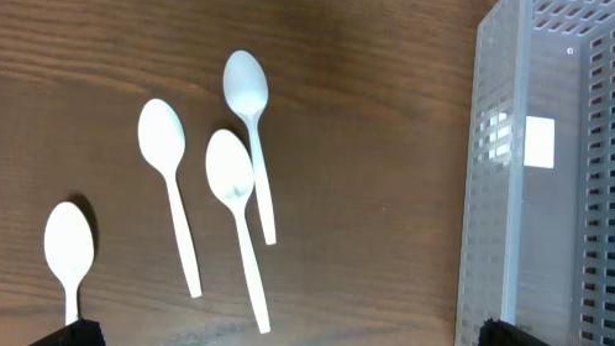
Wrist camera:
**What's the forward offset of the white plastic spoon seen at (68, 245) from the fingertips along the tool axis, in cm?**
20.2 centimetres

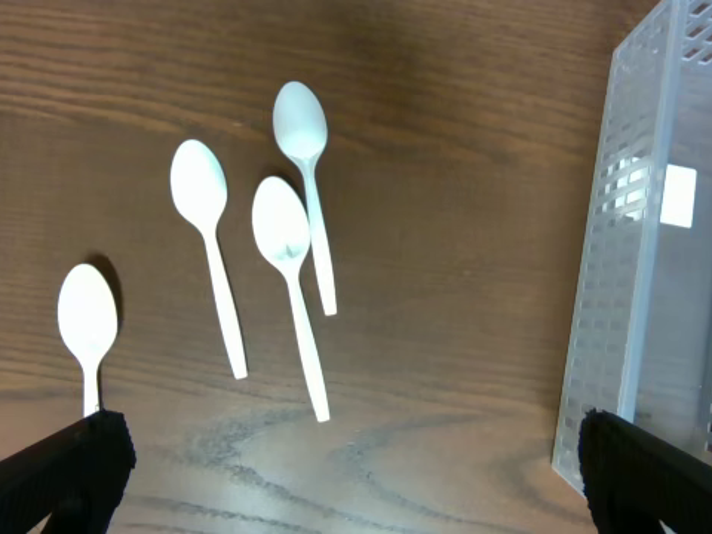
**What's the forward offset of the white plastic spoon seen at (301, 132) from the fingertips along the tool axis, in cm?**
27.4 centimetres

